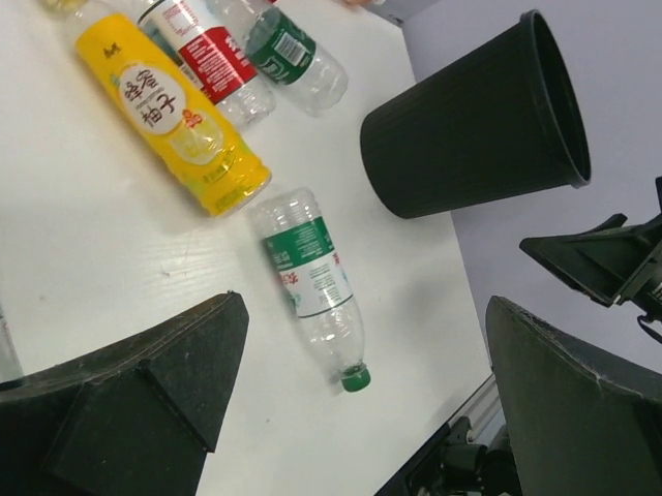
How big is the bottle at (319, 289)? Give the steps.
True span ≈ 22.5 cm
Opposite edges: (277, 196), (364, 386)
Span in pixels = √((364 − 277)² + (386 − 196)²) = 209 px
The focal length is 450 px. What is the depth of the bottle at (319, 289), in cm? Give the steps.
Distance from the camera = focal length × true span ÷ span in pixels = 450 × 22.5 ÷ 209 = 48.4 cm
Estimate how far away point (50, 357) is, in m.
0.301
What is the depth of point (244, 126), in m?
0.449
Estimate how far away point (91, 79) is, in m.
0.365
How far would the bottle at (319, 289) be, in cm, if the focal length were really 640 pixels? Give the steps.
Distance from the camera = focal length × true span ÷ span in pixels = 640 × 22.5 ÷ 209 = 68.9 cm
